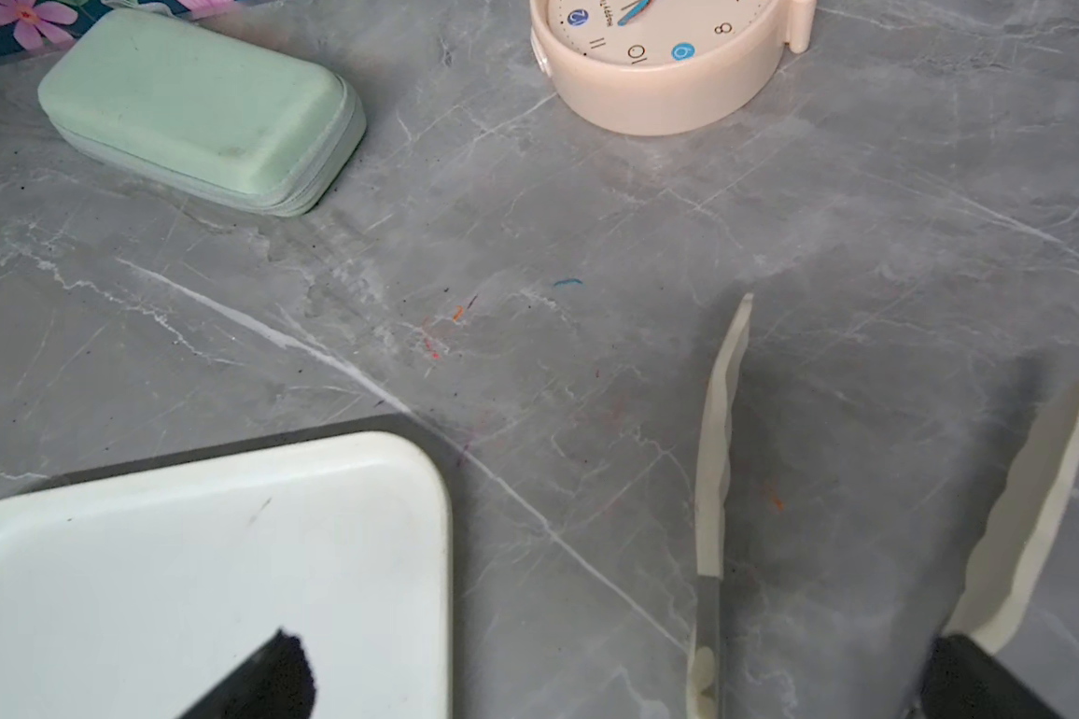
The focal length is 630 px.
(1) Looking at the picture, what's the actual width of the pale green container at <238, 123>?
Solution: I'd say 7.6 centimeters.
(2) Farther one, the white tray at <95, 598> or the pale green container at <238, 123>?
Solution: The pale green container lies farther out.
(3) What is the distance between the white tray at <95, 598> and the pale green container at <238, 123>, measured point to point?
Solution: Roughly 19.2 centimeters.
